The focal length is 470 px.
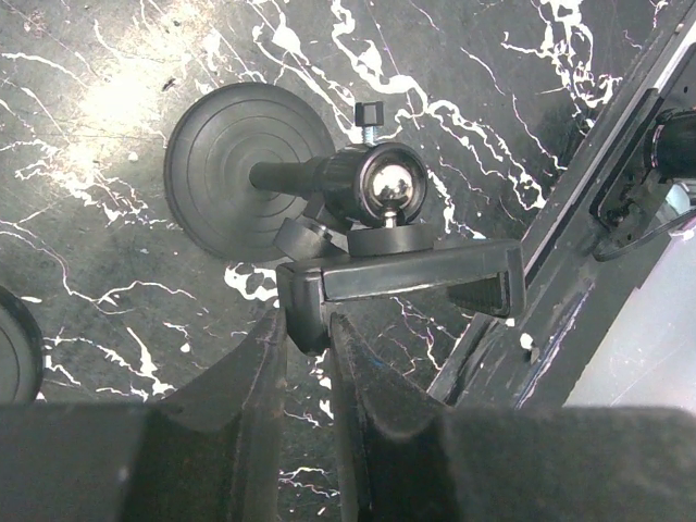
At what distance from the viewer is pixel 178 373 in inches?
12.06

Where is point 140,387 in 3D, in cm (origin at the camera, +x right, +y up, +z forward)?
(-13.5, -8.3, 29.7)

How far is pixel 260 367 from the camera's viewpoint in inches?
3.69

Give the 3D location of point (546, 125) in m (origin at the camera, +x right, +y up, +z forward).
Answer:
(0.165, 0.113, 0.406)

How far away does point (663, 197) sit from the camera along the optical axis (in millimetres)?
473

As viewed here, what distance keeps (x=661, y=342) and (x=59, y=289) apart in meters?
0.581

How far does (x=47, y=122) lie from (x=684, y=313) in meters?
0.624

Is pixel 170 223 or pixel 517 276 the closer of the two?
pixel 517 276

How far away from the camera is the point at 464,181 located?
14.94 inches

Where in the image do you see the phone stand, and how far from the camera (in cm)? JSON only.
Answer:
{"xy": [406, 277], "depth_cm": 13.7}

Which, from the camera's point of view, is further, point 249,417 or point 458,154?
point 458,154

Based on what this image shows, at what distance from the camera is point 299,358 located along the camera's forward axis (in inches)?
13.54

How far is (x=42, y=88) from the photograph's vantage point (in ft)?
0.808

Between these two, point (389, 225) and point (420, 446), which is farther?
point (389, 225)

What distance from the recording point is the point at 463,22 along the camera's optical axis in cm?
35.4

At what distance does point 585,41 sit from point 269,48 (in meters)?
0.277

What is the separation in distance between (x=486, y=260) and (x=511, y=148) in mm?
280

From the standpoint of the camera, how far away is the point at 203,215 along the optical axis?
0.284 meters
